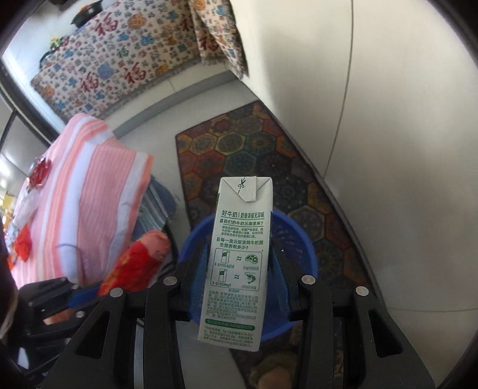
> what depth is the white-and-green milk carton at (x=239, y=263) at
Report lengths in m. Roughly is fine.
0.11 m
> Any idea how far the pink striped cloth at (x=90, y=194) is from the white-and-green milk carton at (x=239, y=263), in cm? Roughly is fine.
25 cm
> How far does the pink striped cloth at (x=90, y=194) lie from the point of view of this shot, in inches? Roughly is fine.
8 in
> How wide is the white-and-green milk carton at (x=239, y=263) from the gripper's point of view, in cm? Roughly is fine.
4 cm
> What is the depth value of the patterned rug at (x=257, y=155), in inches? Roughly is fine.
28 in
